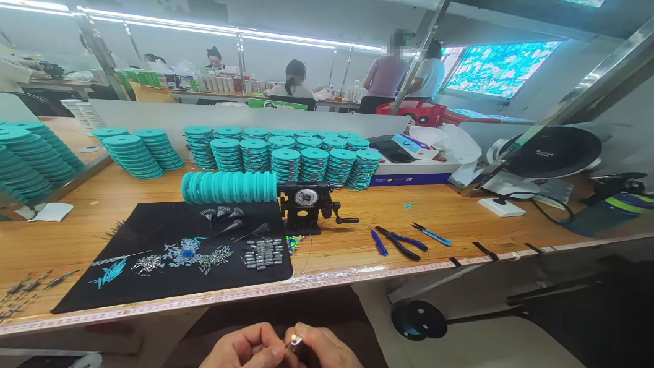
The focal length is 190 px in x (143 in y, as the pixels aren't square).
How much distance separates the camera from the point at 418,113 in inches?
45.63

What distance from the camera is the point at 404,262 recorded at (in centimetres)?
43.6

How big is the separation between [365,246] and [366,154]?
0.346 metres

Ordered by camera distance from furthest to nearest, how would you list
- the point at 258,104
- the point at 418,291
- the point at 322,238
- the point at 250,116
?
1. the point at 258,104
2. the point at 418,291
3. the point at 250,116
4. the point at 322,238

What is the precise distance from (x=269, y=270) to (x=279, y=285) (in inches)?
1.57

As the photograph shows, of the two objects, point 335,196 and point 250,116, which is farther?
point 250,116

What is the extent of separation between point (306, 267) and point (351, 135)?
0.583 metres

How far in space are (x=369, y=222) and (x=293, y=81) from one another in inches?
69.02

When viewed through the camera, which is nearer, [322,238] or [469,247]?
[322,238]

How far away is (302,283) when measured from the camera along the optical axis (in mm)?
351

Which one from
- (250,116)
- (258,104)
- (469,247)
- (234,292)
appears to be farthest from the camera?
(258,104)

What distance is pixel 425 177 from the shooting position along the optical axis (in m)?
0.780

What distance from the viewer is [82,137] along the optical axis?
72.1 cm

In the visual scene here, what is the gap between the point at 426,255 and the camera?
0.464 meters

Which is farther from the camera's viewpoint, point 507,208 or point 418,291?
point 418,291

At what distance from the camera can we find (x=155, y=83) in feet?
5.571

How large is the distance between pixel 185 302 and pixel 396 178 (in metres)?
0.711

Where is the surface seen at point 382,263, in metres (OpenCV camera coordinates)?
(0.116, 0.226, 0.426)

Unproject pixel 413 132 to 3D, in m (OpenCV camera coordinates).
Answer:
(0.321, -0.258, 0.779)

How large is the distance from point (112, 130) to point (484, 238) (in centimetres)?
110.3

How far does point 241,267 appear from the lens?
0.350 m

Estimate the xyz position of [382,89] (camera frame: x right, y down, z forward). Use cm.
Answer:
(56.9, -130.2, 214.1)

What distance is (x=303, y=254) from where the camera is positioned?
404mm
